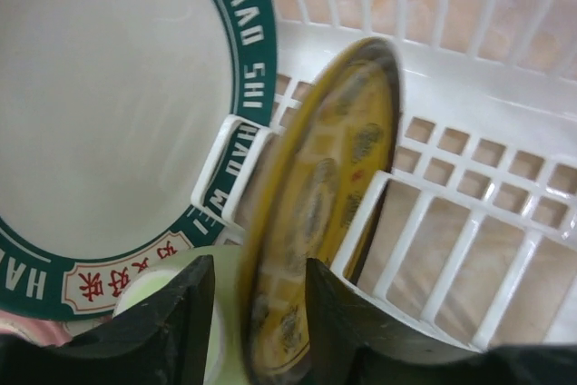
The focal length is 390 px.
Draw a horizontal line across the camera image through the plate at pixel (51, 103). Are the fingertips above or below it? The fingertips appear below the plate at pixel (51, 103) in the camera image.
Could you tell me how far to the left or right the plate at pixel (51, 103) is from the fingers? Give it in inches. My estimate is 3.2 inches left.
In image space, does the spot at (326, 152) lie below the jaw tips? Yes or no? No.
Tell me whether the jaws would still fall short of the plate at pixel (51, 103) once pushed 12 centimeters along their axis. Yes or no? No.
